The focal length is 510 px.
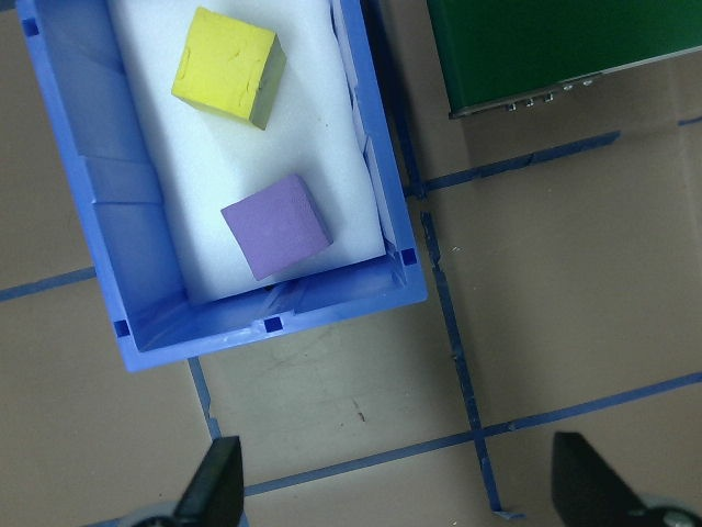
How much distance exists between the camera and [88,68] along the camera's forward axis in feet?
1.151

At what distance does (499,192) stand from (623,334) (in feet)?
0.576

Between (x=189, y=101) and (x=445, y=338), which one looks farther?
(x=445, y=338)

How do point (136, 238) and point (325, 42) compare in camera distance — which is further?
point (325, 42)

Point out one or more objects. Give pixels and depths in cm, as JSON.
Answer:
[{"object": "purple block", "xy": [276, 227], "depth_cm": 36.5}, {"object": "yellow block", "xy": [226, 68], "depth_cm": 34.9}]

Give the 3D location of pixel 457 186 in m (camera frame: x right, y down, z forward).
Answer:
(0.091, -0.069, 0.450)

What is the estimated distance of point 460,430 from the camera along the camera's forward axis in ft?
1.573

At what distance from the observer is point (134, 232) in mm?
360

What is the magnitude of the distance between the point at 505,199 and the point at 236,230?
237mm

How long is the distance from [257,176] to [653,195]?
0.347 metres

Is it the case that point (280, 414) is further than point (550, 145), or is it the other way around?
point (280, 414)

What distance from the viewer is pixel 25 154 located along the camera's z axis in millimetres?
445

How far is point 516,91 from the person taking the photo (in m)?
0.371

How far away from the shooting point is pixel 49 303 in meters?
0.463

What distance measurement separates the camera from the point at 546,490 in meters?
0.487

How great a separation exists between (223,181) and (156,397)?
217mm

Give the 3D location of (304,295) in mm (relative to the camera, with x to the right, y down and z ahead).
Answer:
(-37, 23, 371)

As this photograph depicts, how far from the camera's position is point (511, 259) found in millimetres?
458
